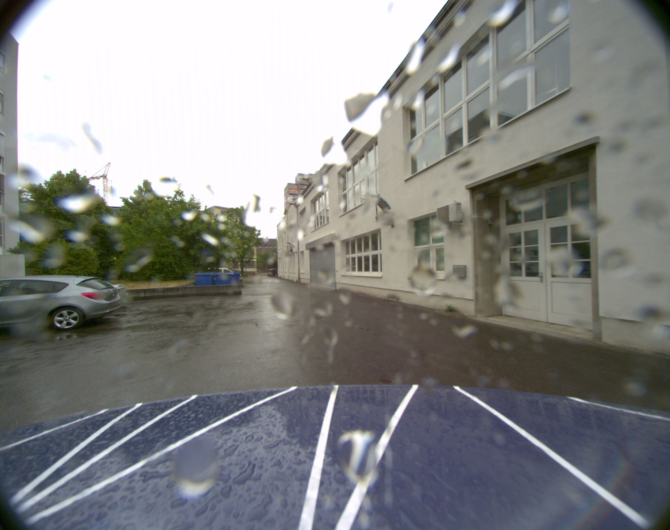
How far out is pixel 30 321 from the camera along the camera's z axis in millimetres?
6023

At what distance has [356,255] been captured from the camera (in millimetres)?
13424

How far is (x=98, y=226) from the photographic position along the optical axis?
27871 mm

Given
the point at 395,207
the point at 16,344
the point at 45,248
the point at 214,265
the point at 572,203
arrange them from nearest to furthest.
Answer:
1. the point at 572,203
2. the point at 16,344
3. the point at 395,207
4. the point at 45,248
5. the point at 214,265

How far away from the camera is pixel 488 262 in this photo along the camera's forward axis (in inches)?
244

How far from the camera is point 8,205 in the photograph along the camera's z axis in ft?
58.5

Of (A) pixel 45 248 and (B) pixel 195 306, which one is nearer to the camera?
(B) pixel 195 306

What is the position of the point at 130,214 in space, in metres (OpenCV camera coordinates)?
(-26.81, -6.93, 30.60)

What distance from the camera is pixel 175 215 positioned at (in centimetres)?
2287

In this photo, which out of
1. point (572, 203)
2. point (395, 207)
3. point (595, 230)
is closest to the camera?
point (595, 230)

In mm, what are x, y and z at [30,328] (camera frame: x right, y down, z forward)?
(-7873, 1561, 6054)

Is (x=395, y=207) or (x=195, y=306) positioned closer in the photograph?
(x=395, y=207)

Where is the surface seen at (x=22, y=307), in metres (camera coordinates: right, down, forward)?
(-7.98, 1.01, 5.97)

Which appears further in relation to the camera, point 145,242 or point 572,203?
point 145,242

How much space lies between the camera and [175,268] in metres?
19.0

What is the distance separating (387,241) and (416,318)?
3833mm

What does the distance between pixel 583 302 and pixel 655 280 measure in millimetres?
1575

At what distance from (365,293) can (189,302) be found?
346 inches

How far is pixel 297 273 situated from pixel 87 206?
24.9 meters

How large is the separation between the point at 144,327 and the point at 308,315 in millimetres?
4962

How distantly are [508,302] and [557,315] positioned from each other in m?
1.05

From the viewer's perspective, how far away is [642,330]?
3.57m

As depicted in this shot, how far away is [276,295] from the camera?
13.6 meters
